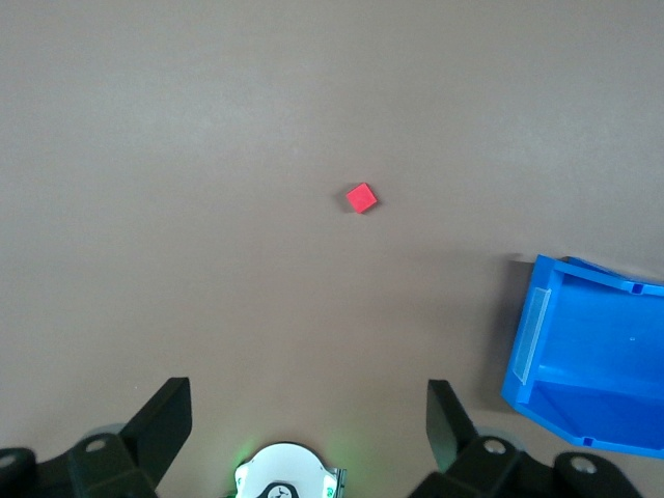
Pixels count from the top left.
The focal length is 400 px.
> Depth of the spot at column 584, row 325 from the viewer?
26.0 inches
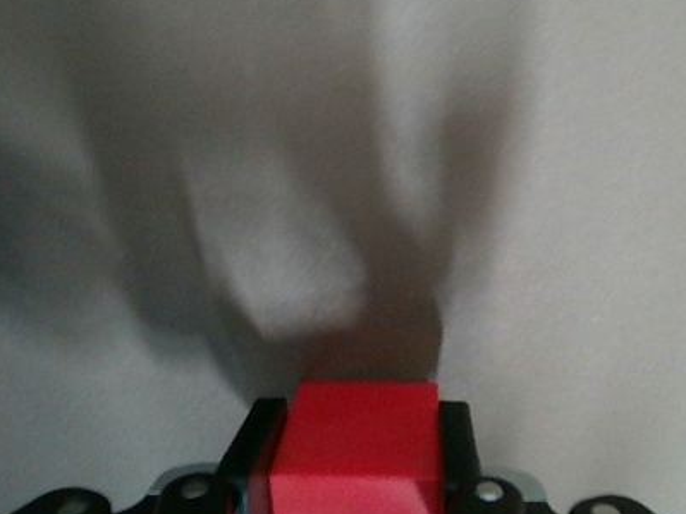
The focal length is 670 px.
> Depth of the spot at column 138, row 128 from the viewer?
5.2 inches
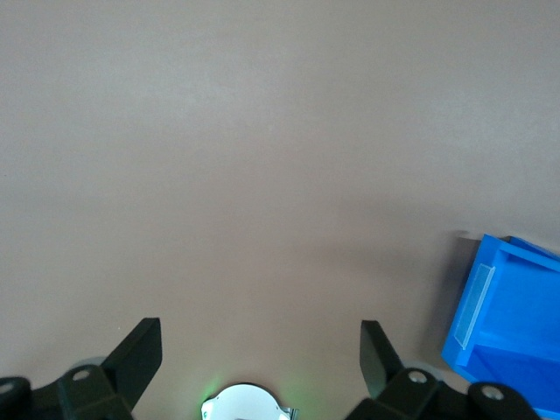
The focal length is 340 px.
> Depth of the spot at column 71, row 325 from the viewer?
25.9 inches
